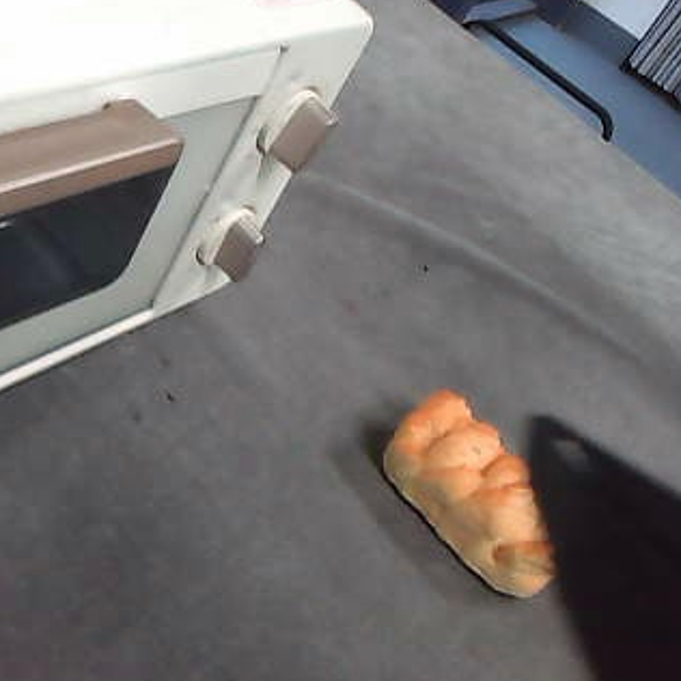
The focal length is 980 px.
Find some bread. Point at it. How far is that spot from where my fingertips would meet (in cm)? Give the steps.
Where the fingertips would meet: at (246, 449), depth ≈ 12.3 cm
Bread: at (449, 462), depth ≈ 49.2 cm
Forward = object depth − fingertip depth = 49.2 − 12.3 = 36.9 cm
Right of the fingertips ≈ 10.5 cm
Down from the fingertips ≈ 9.5 cm
Straight-line distance = √(forward² + right² + down²) = √(36.9² + 10.5² + 9.5²) = 39.5 cm
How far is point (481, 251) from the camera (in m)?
0.721
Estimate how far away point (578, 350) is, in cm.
67.7
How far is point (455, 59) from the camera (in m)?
0.959
